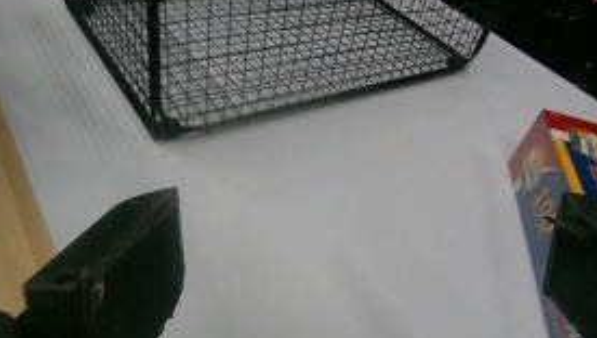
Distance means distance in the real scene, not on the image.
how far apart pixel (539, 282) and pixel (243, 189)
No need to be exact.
19 centimeters.
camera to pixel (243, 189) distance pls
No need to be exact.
29 centimeters.
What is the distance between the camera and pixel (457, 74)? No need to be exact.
46 centimeters.
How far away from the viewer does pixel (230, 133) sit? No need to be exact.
33 centimeters.
